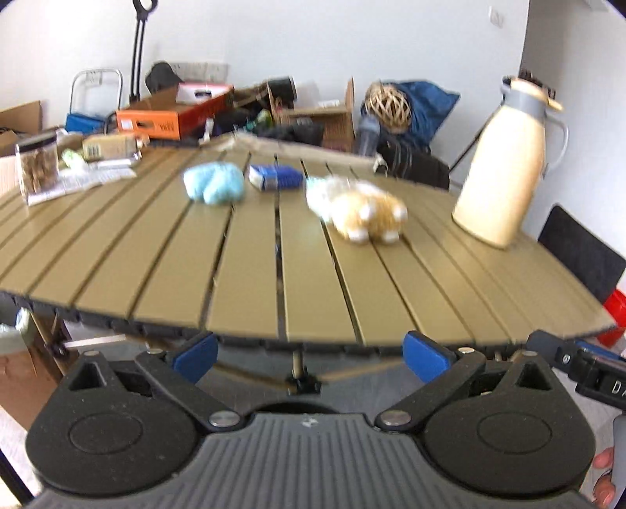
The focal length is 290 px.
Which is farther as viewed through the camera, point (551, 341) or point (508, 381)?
point (551, 341)

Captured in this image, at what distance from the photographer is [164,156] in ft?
1.795

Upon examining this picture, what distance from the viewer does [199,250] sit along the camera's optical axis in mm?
280

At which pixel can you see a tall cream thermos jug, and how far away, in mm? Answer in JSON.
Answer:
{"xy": [504, 163], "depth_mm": 400}

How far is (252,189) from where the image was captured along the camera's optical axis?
447 millimetres

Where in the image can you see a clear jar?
(37, 165)

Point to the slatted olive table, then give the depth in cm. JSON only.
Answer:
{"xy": [250, 265], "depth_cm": 27.5}

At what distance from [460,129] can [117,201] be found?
1.417 metres

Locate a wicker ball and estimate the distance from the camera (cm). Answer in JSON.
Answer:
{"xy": [390, 106], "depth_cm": 97.5}

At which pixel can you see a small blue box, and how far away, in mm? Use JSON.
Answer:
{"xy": [276, 176], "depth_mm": 442}

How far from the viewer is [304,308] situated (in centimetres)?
24.0

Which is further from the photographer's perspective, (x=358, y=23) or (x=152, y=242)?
(x=358, y=23)

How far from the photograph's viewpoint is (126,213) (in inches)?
12.42

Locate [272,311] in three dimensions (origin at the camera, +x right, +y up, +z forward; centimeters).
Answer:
(-3.1, -4.0, 22.9)

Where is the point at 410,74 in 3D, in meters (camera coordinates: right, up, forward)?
(0.431, 0.815, 1.033)

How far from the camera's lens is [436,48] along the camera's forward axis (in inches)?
38.01

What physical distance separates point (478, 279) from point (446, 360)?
0.997 ft

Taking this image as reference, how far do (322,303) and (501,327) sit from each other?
0.660 ft

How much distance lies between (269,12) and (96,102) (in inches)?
33.27

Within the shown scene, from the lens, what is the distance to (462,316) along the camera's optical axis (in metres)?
0.269

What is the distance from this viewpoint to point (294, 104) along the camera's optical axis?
3.203 ft

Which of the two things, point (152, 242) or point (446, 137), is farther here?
point (446, 137)
